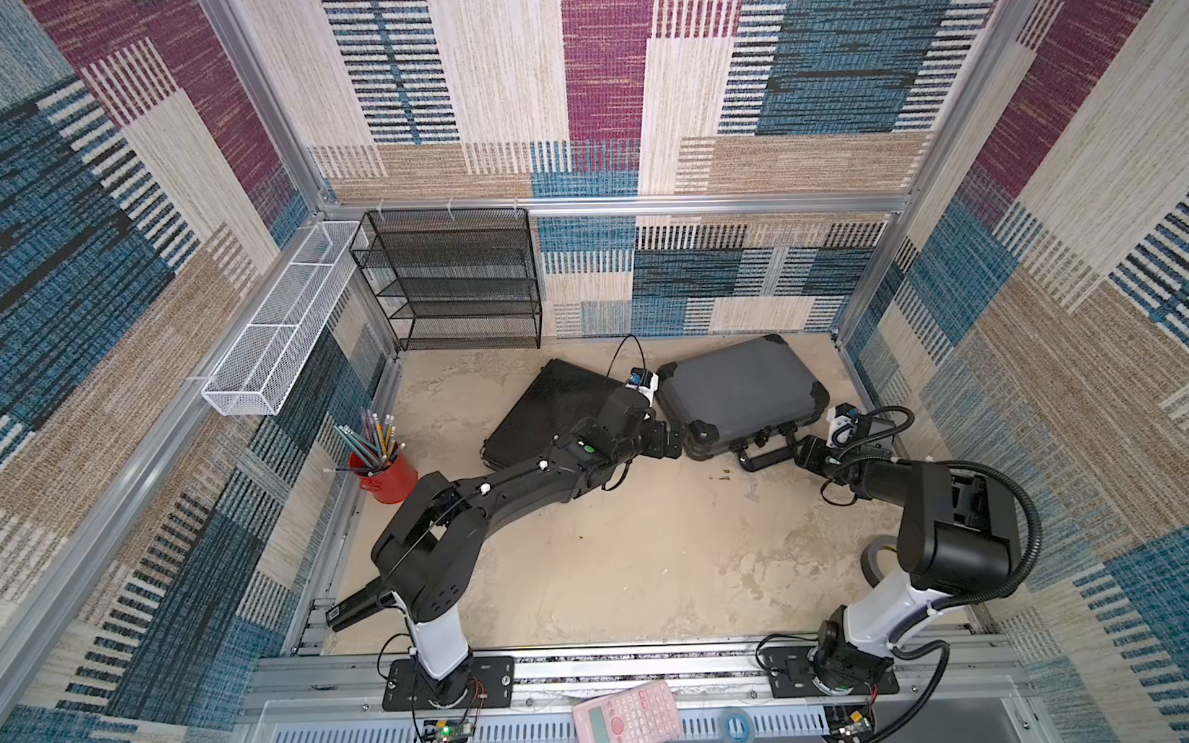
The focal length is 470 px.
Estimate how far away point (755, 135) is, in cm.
86.9
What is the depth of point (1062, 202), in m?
0.661
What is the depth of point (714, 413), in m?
0.953
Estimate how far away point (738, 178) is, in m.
0.939
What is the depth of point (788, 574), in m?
0.855
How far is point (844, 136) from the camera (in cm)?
87.5
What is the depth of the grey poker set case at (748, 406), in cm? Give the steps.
Edge pixels: (729, 345), (766, 468)
Actual span ≈ 28.4 cm
Span in pixels = √((766 − 729)² + (468 − 345)²) = 128 px
Depth = focal length × actual span / span in pixels = 470 × 28.4 / 128 = 104.3 cm
